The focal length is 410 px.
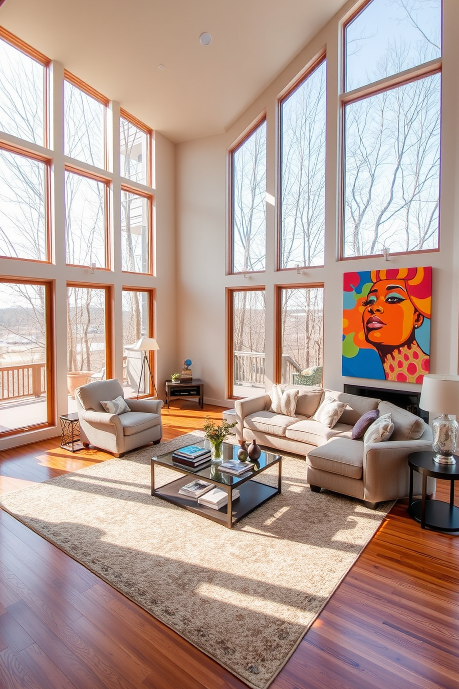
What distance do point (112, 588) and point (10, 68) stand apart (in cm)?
652

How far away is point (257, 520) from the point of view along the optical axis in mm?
3654

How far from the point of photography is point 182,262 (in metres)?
8.36

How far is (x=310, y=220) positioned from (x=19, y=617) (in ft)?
19.5

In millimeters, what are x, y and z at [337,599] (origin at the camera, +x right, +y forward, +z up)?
(702, 2632, -1658)

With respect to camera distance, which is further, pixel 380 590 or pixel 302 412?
pixel 302 412

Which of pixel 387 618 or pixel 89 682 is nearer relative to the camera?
pixel 89 682

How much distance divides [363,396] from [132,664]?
4460 mm

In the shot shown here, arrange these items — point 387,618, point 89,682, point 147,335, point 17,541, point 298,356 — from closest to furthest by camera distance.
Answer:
point 89,682
point 387,618
point 17,541
point 298,356
point 147,335

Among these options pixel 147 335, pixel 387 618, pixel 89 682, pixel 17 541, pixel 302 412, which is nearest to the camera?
pixel 89 682

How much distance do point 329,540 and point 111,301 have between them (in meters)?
5.35

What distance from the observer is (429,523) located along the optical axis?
350 cm

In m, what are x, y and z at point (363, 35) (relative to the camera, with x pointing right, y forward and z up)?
(1.90, 5.87, 4.38)

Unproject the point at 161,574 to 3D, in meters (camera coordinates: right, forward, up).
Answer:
(-0.48, 2.88, -1.63)

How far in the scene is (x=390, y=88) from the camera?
18.5 ft

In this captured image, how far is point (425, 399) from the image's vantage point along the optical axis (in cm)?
360

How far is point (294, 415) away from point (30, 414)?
3.85m

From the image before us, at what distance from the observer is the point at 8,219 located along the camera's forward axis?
5700 millimetres

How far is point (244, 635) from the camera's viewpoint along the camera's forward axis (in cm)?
232

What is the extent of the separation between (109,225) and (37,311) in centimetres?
202

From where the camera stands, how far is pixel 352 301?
586cm

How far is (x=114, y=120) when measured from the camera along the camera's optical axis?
7.08 meters

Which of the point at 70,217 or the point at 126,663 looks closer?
the point at 126,663
